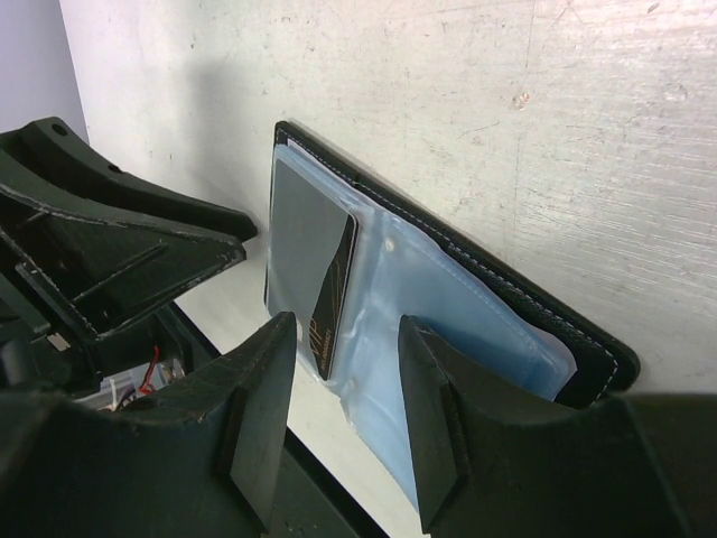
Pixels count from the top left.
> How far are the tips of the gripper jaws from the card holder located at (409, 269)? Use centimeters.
2.8 cm
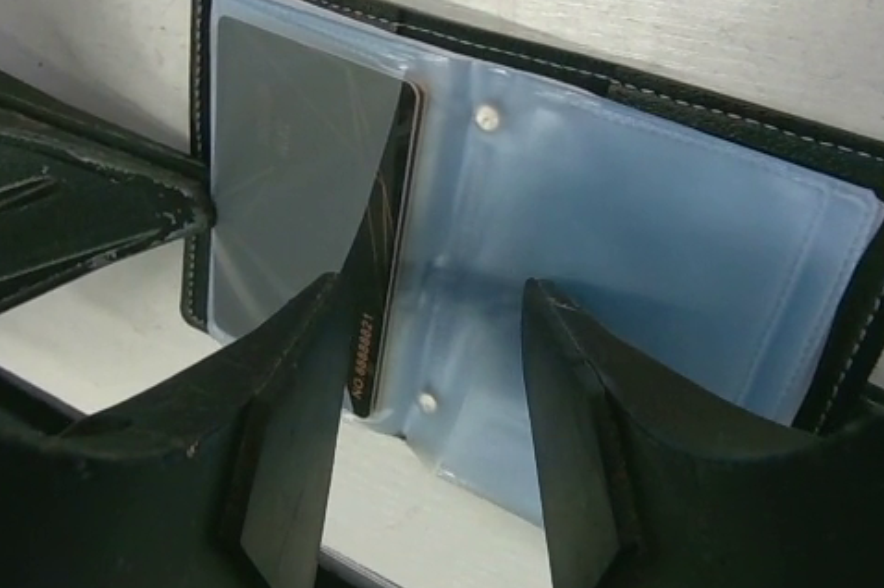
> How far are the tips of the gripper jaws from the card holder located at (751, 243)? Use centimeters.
6.1 cm
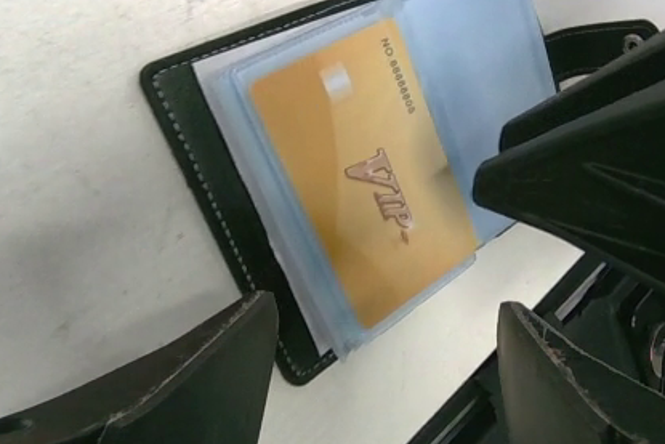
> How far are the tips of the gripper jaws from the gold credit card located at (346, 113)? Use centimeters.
7.1 cm
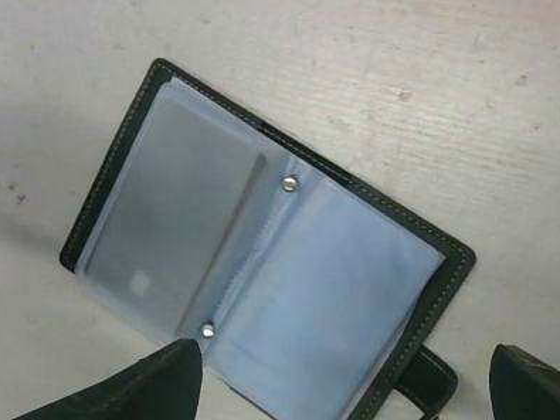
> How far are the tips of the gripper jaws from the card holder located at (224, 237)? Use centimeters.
10.1 cm
